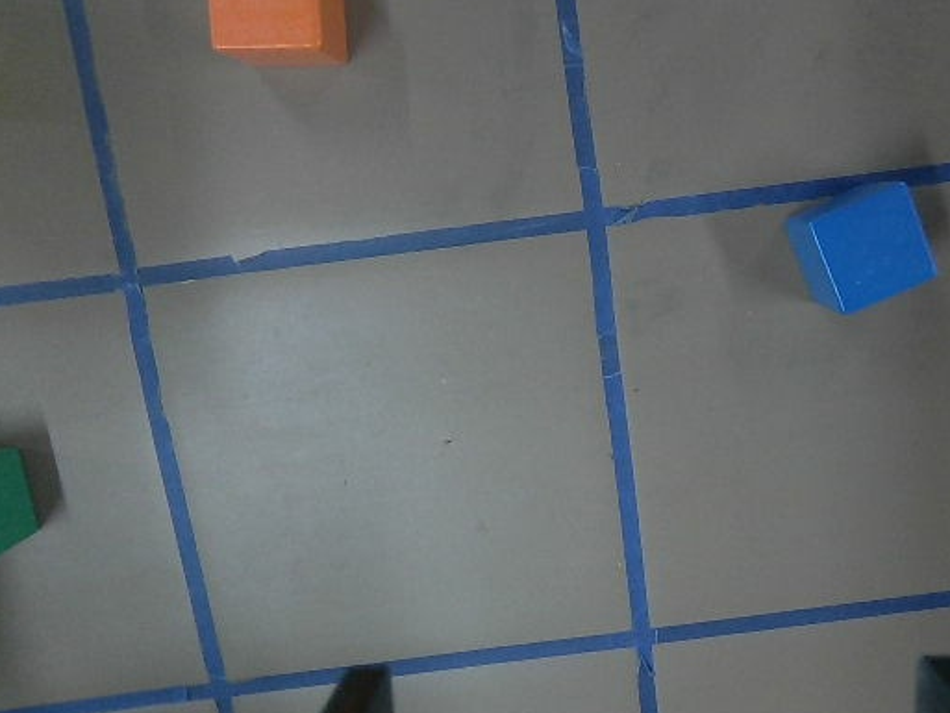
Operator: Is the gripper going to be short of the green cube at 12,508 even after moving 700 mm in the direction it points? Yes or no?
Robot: No.
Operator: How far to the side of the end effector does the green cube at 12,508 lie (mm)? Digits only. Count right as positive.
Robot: -315
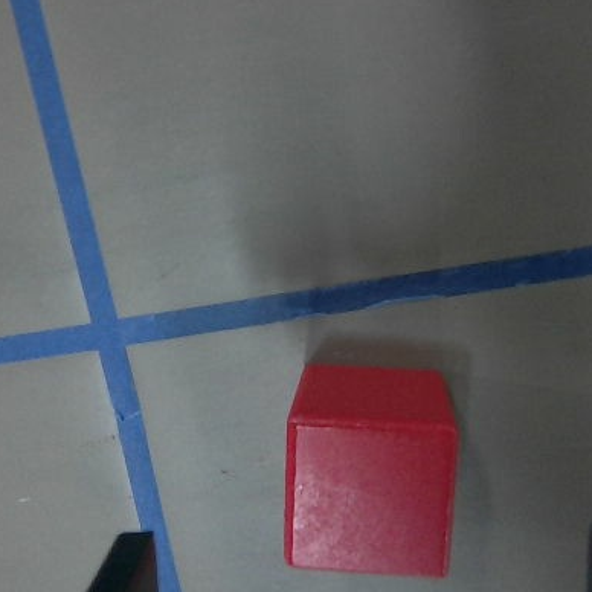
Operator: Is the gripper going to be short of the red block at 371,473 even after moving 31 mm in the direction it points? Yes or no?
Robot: Yes.
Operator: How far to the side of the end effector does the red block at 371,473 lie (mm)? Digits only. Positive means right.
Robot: 4
